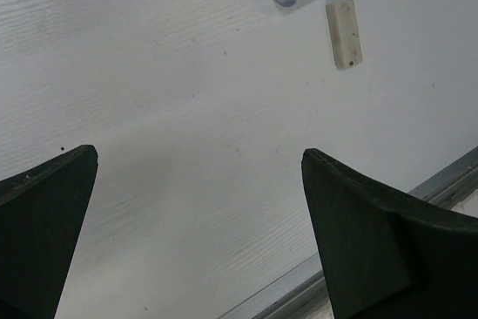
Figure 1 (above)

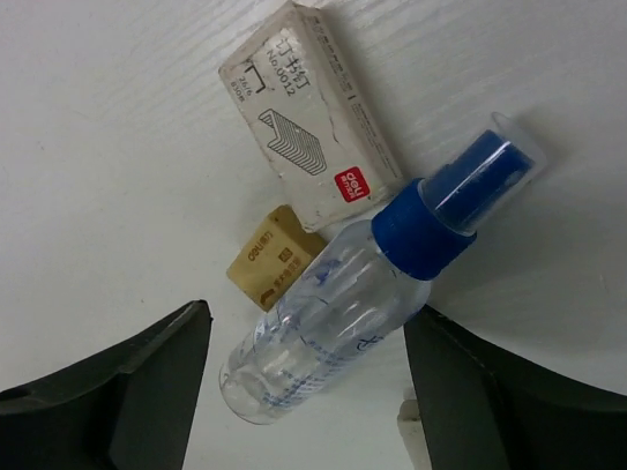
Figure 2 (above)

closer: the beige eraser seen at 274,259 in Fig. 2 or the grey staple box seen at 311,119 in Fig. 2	The grey staple box.
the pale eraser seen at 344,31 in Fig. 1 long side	5.6 centimetres.
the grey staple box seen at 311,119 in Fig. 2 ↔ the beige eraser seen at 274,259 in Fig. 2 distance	5.0 centimetres.
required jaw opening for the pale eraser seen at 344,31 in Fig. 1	2.3 centimetres.
